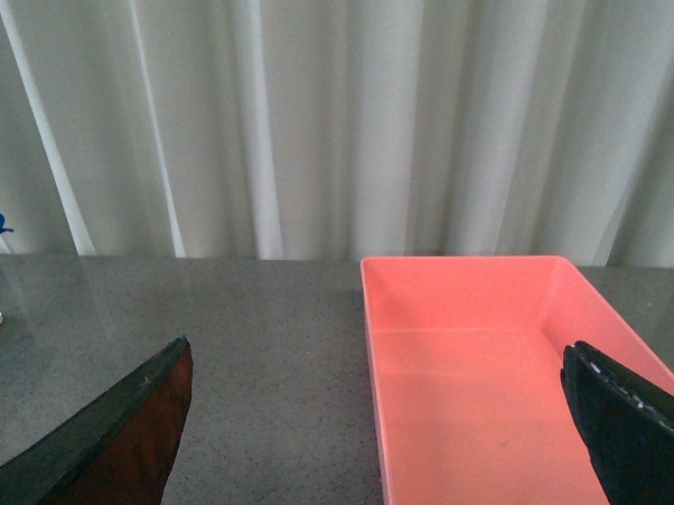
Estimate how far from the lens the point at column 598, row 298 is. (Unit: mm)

I'd estimate 451 millimetres.

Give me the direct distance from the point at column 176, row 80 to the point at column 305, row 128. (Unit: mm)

The distance is about 183 millimetres.

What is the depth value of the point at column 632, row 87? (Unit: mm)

568 millimetres, roughly.

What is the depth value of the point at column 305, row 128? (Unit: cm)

It's roughly 63.0 centimetres from the lens.

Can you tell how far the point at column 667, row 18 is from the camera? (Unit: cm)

I'd say 52.1 centimetres.

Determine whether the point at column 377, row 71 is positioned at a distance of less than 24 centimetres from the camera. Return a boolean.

false

